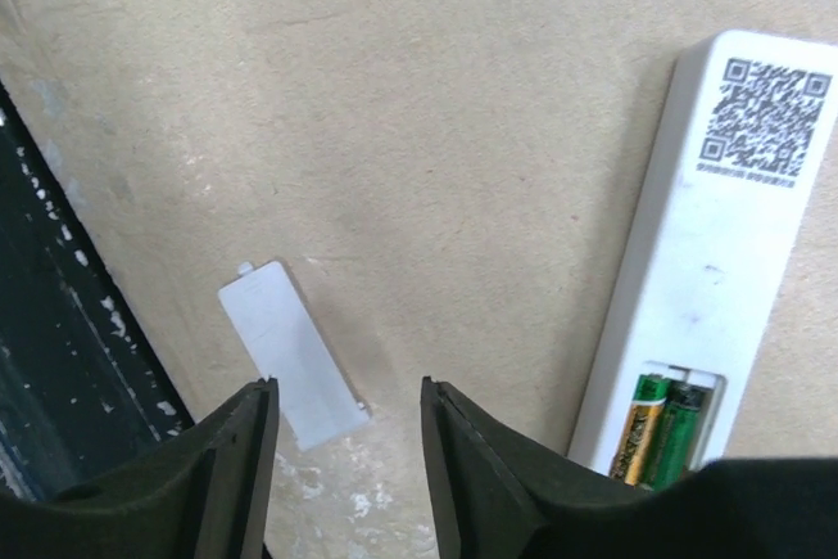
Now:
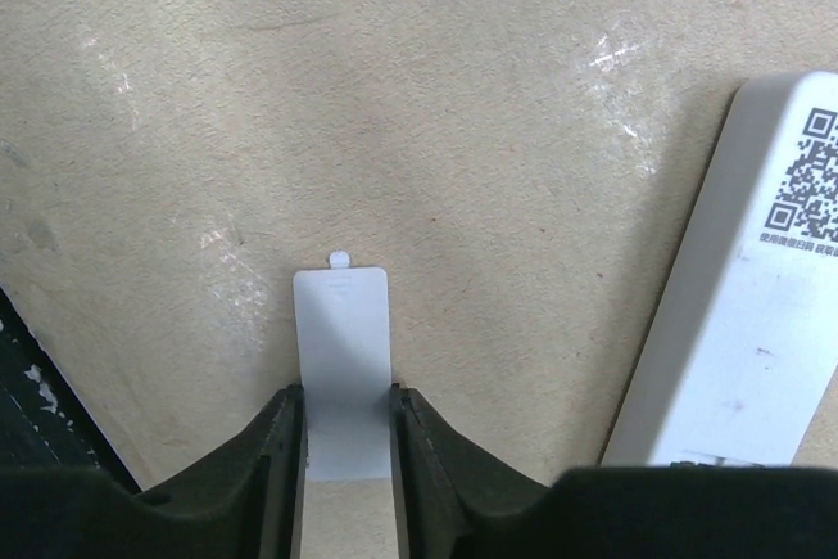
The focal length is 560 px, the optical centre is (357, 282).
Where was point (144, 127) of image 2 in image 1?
[203, 101]
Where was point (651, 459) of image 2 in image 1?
[620, 373]
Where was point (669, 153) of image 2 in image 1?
[626, 111]
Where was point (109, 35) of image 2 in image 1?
[180, 32]
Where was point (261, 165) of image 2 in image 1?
[292, 129]
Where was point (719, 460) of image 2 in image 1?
[685, 373]
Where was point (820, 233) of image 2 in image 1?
[748, 162]
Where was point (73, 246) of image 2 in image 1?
[145, 197]
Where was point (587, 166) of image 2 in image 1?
[557, 124]
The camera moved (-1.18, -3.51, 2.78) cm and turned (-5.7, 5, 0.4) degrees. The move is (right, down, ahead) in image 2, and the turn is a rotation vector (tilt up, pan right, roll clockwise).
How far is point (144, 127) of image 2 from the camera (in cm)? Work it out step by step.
Match in image 1: (203, 101)
Lens distortion: small
With the camera's turn undone = (203, 101) rotated by (5.7, -5, -0.4) degrees = (140, 32)
Parallax in y = 32 − 127 = -95 px
Pixels from centre = 32 − 282 = -250 px
Depth = (focal length × move down − pixels from centre × move ahead) / parallax = (560 × (-3.51) − (-250) × 2.78) / (-95) = (-1965.6 − (-695)) / (-95) = -1270.6 / (-95) = 13.4 cm
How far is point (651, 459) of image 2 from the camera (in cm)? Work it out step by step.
Match in image 1: (620, 373)
Lens distortion: small
With the camera's turn undone = (620, 373) rotated by (5.7, -5, -0.4) degrees = (561, 313)
Parallax in y = 313 − 459 = -146 px
Pixels from centre = 313 − 282 = 31 px
Depth = (focal length × move down − pixels from centre × move ahead) / parallax = (560 × (-3.51) − 31 × 2.78) / (-146) = (-1965.6 − 86.18) / (-146) = -2051.78 / (-146) = 14.1 cm
